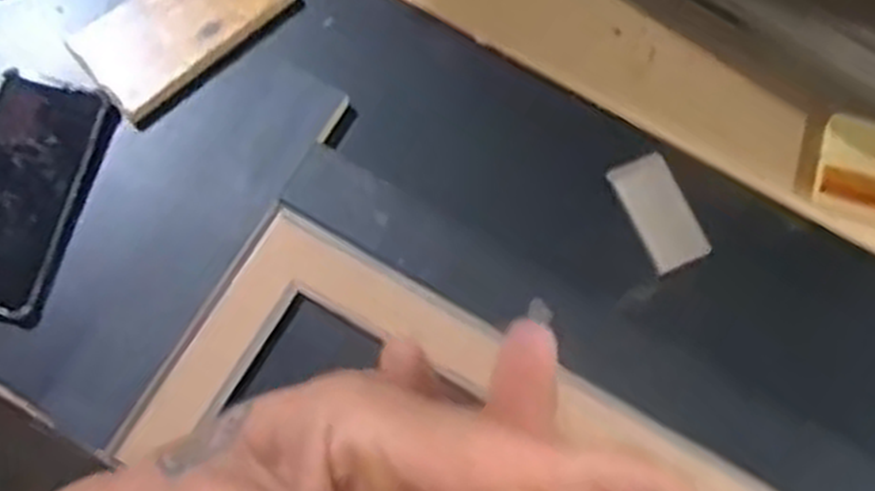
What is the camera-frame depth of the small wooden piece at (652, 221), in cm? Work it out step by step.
Edges: (631, 160), (686, 264)
Physical span across the line of sight ≈ 8.2 cm
Span in the image = √((686 − 631)² + (264 − 160)²) = 118 px
Focal length ≈ 980 px
Distance = focal length × physical span / span in the image = 980 × 8.2 / 118 = 68.1 cm
